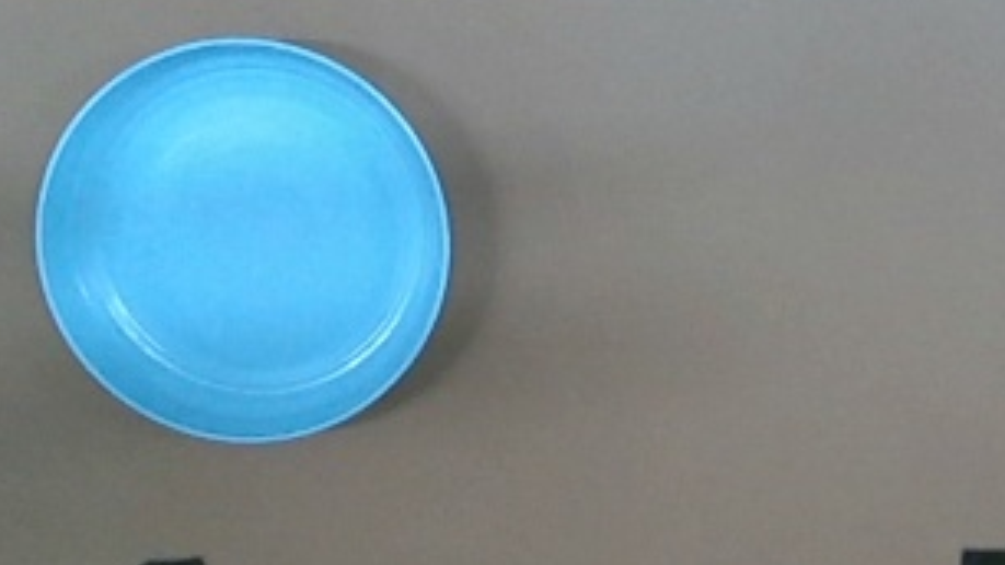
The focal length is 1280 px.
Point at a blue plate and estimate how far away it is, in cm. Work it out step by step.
Pixel: (244, 225)
Opposite edges: (37, 241), (448, 241)
Size in the image = 448 - 37 = 411 px
Actual size: about 19.8 cm
Depth = focal length * actual size / size in the image = 1280 * 19.8 / 411 = 61.7 cm
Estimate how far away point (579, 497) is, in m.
0.65
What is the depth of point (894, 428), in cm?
64.9
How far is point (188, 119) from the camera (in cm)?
61.8
